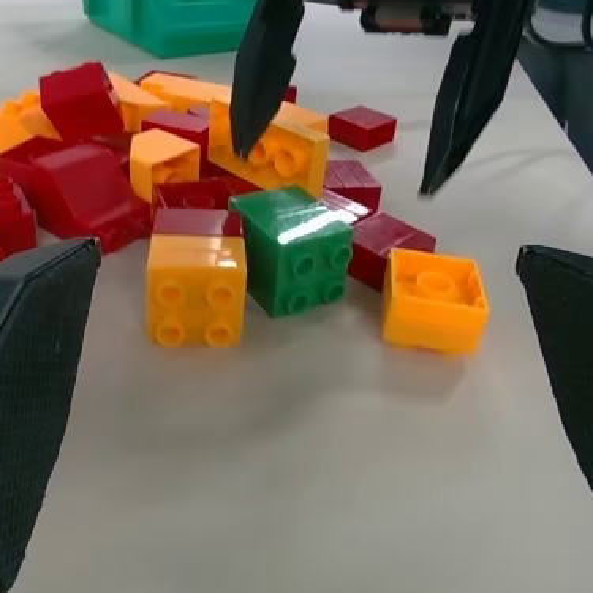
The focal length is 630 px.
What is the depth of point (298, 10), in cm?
24.6
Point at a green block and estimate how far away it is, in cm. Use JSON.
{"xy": [299, 244], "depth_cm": 21.2}
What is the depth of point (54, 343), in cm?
8.1
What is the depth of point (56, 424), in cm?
8.1
